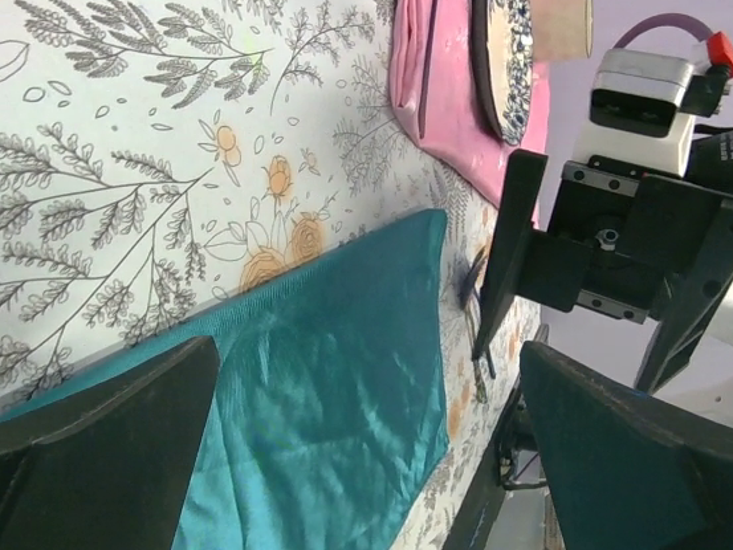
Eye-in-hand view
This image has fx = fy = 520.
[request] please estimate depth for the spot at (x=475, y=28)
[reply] 47.6 cm
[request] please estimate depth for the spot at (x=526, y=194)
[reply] 29.6 cm
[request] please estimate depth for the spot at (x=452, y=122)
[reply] 45.5 cm
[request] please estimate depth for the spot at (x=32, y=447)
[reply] 7.1 cm
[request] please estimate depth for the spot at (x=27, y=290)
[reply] 15.0 cm
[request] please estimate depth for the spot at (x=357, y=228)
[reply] 32.3 cm
